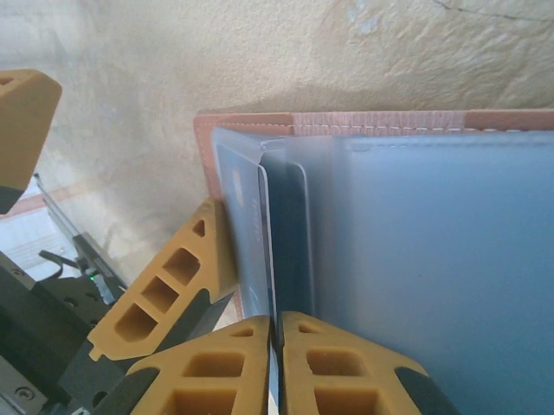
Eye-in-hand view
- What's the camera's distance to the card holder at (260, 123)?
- 4.3 inches
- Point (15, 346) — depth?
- 5.0 inches
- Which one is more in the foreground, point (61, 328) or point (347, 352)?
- point (347, 352)
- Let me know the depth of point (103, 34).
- 6.8 inches
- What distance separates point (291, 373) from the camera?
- 2.4 inches
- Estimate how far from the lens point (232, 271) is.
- 5.0 inches
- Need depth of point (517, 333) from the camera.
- 2.6 inches
